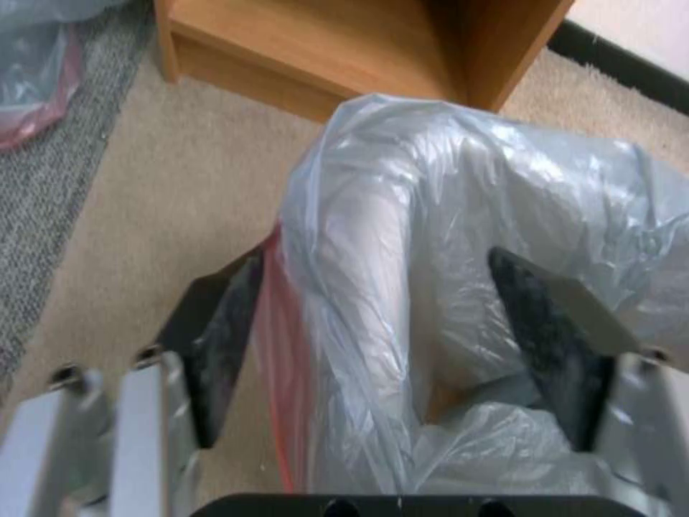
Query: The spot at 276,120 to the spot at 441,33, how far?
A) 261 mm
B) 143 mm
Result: A) 261 mm
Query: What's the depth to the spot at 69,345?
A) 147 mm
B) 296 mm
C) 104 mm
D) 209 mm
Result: B) 296 mm
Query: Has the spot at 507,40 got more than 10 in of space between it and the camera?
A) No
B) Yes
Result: B) Yes
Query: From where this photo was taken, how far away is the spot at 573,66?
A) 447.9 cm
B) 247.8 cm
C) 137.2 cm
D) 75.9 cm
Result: D) 75.9 cm
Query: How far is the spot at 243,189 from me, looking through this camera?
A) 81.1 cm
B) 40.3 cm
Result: B) 40.3 cm
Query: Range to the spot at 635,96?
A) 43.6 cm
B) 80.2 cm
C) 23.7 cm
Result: B) 80.2 cm
